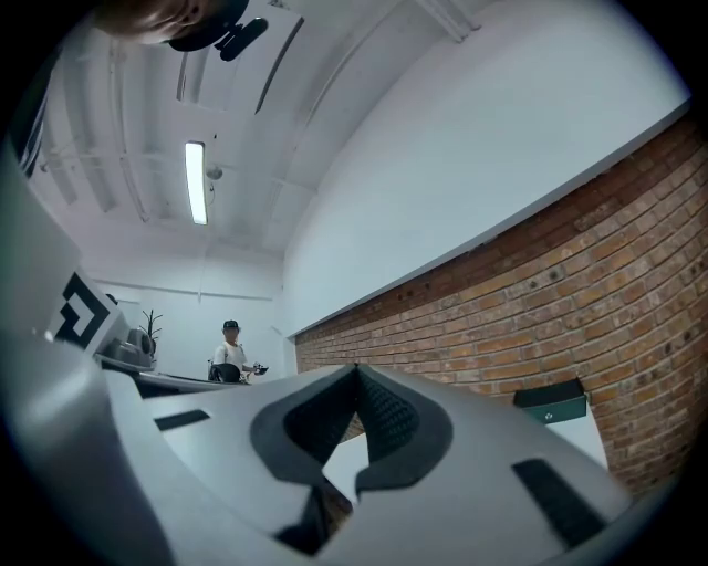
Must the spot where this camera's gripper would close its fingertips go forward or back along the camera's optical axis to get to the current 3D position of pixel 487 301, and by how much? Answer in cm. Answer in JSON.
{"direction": "forward", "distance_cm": 48.3}

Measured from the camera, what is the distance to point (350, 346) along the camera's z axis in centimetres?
135.6

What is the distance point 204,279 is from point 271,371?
6.891ft

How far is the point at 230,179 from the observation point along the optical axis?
1773 mm

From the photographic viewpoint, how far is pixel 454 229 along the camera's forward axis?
603mm

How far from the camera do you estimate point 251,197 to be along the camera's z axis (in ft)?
7.005

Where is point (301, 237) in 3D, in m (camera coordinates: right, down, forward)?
(-0.823, -0.692, 2.430)

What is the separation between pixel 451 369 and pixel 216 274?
12.141 ft

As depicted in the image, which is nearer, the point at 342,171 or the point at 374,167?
the point at 374,167

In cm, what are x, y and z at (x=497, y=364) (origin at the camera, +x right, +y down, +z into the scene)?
(56.7, 32.8, 51.2)

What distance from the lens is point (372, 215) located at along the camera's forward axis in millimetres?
1056

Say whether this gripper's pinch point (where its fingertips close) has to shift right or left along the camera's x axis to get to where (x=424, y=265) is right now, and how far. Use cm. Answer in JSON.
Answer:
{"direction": "right", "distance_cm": 31.8}

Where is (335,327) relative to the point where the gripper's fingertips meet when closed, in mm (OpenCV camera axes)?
(-186, 388, 1481)

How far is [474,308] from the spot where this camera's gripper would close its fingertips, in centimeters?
74.2

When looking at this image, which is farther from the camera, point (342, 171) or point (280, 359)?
point (280, 359)

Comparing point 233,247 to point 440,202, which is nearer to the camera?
point 440,202

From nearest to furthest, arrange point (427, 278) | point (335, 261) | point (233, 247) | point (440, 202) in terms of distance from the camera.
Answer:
point (440, 202) → point (427, 278) → point (335, 261) → point (233, 247)

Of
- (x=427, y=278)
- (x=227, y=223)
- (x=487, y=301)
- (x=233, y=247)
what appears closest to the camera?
(x=487, y=301)

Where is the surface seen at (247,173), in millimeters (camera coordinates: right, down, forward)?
(-1437, -1456, 1757)

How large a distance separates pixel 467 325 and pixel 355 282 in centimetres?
71.7

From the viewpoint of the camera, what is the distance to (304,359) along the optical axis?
7.404 ft

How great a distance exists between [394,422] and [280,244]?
11.910ft

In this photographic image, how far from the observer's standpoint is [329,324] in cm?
171.5

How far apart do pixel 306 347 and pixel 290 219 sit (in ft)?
6.848

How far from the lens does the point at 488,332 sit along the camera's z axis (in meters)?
0.568

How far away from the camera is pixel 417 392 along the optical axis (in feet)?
0.206

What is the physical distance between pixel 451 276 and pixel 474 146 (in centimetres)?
60.4
